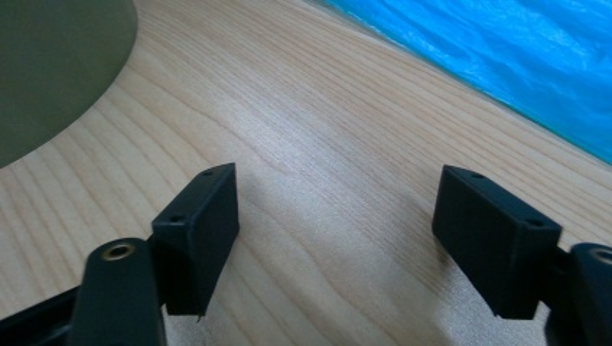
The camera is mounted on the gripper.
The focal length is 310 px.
Ranking the surface at x=91, y=212 and the sheet seen at x=505, y=65 by depth, the farther comes out as the sheet seen at x=505, y=65.
The picture puts the surface at x=72, y=299 at a depth of 5.8 cm.
Measured from the camera, the farther of the surface at x=575, y=264 and the green pot seen at x=49, y=65 is the green pot seen at x=49, y=65.
The range offset of the surface at x=331, y=183 beyond the surface at x=433, y=327 is 2.3 cm.
The distance between the camera and the surface at x=90, y=183 comes out to 11.3 cm.
The camera sees the surface at x=146, y=154 at a depth of 11.9 cm.
From the sheet seen at x=505, y=65 to the green pot seen at x=49, y=65 it is 18.6 cm.
